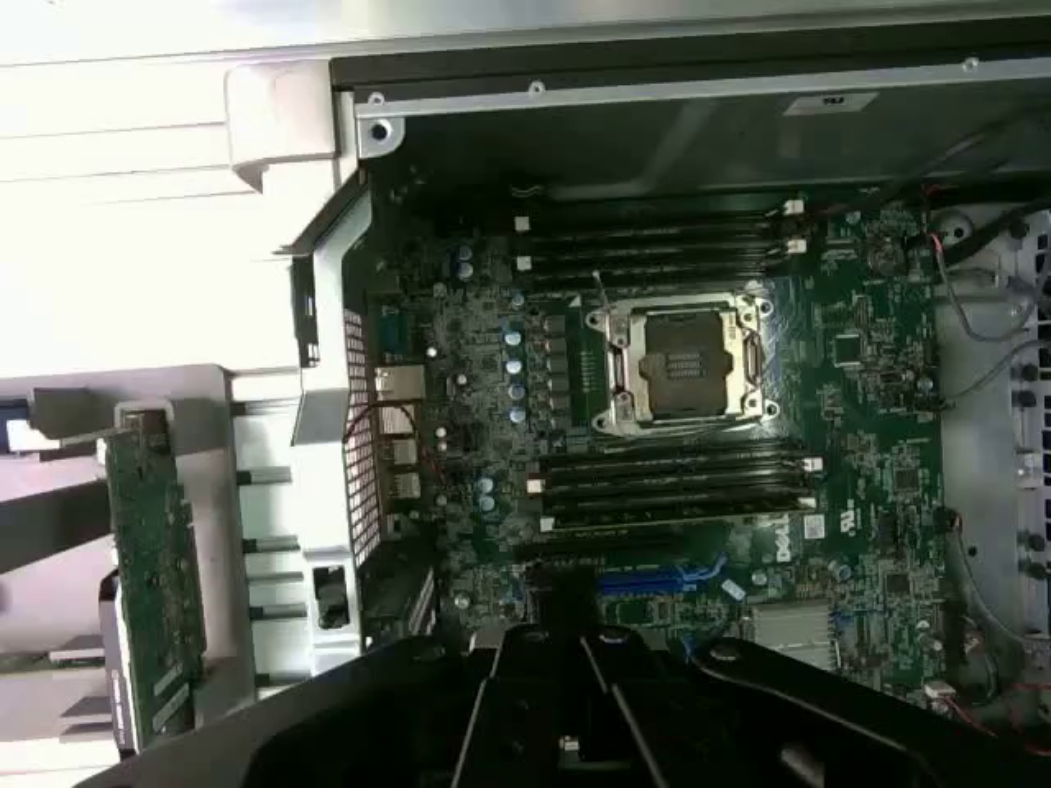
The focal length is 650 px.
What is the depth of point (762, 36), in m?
0.197
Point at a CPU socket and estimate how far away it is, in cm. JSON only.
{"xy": [683, 353], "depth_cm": 34.9}
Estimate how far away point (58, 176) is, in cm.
36.1
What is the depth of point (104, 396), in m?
0.361
